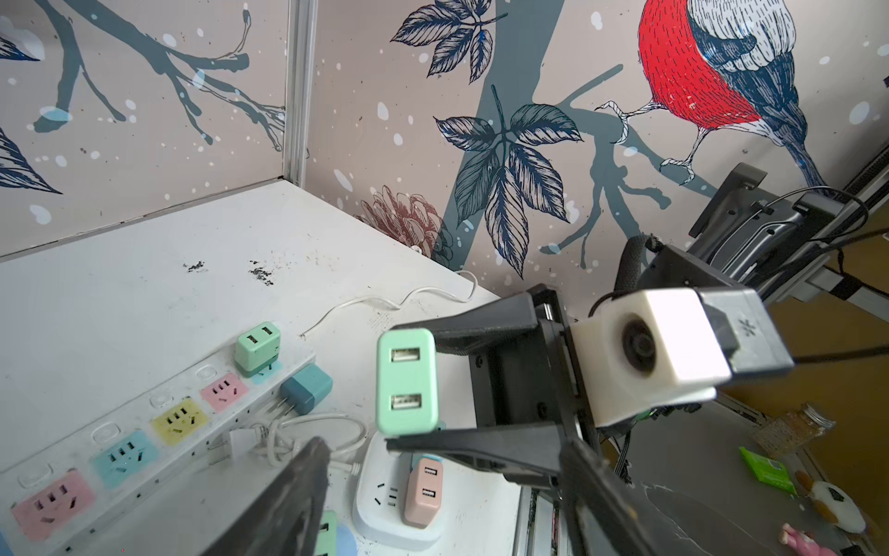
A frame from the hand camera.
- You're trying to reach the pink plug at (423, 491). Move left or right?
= left
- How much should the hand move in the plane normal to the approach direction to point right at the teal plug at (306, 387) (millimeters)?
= 160 to the left / 197 down
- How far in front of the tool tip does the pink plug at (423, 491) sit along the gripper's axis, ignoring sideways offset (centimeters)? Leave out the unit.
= 11.0
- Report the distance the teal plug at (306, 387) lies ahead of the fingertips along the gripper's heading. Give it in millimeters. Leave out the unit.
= 217
